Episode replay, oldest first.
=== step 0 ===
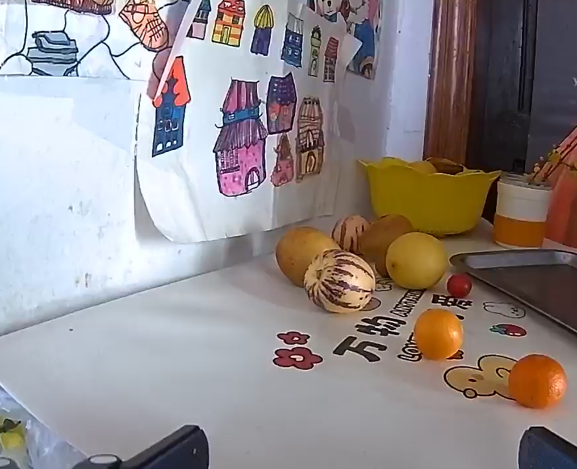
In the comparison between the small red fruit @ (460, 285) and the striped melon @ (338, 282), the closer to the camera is the striped melon.
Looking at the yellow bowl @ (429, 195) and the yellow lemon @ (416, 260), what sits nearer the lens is the yellow lemon.
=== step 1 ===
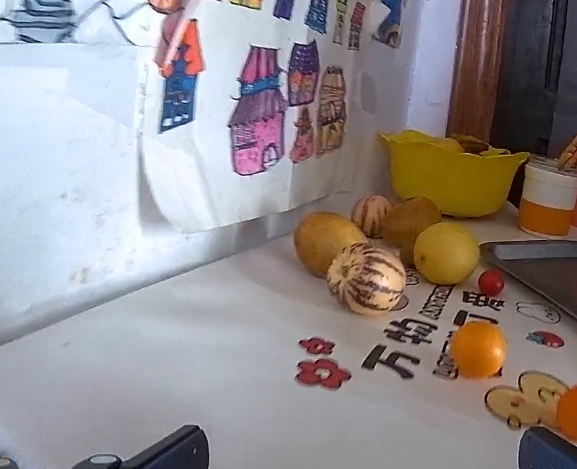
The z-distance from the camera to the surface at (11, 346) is 8.1 inches.
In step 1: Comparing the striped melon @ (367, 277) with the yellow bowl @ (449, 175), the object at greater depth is the yellow bowl.
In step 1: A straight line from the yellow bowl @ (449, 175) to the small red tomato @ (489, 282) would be 9.3 inches long.
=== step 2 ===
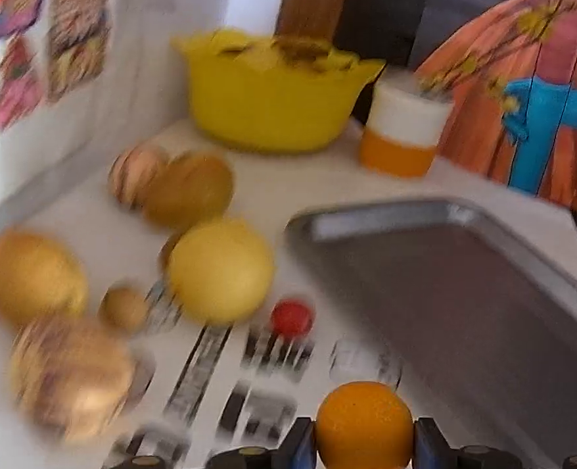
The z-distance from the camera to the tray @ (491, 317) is 12.0 inches.
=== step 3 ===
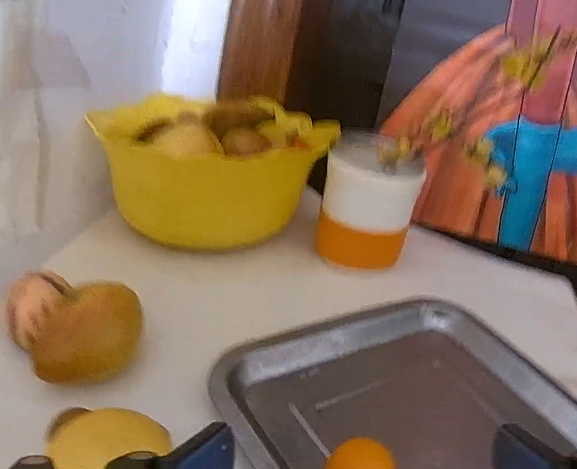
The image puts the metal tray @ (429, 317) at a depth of 13.2 inches.
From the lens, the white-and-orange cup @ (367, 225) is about 15.0 inches away.
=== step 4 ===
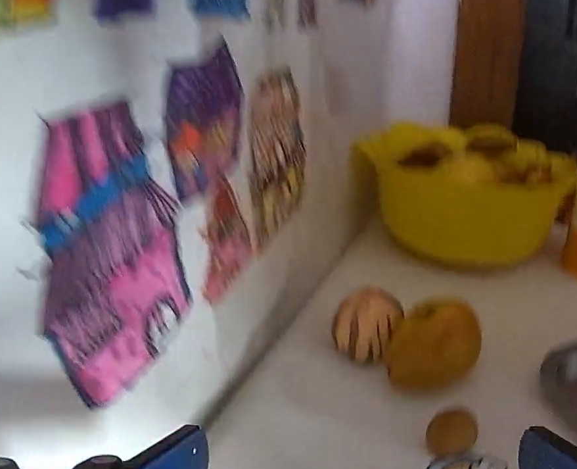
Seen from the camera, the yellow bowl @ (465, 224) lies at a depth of 14.6 inches.
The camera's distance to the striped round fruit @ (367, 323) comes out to 11.5 inches.
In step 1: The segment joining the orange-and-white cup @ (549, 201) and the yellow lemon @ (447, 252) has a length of 11.4 inches.
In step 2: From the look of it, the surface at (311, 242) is 13.2 inches from the camera.
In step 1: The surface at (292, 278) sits 14.9 inches from the camera.
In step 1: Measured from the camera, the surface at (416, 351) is 11.2 inches away.
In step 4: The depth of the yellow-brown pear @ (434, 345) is 10.3 inches.
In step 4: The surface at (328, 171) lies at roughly 14.8 inches from the camera.
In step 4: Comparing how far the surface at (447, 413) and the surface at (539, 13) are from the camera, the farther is the surface at (539, 13).
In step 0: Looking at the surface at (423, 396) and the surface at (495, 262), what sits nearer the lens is the surface at (423, 396).
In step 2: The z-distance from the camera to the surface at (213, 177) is 12.8 inches.
